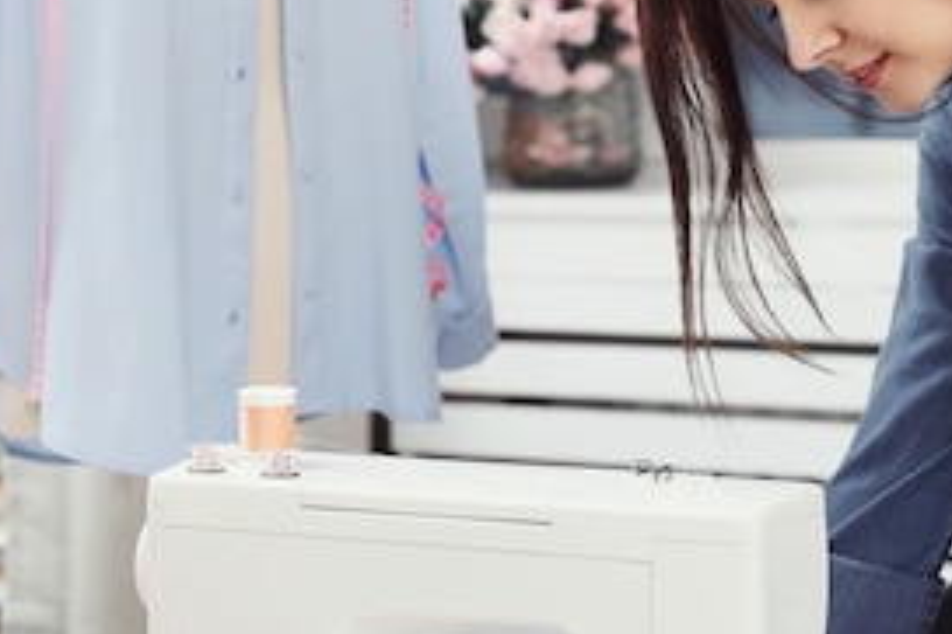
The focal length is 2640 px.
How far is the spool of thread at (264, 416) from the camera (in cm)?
154.0
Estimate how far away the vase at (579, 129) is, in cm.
334.2
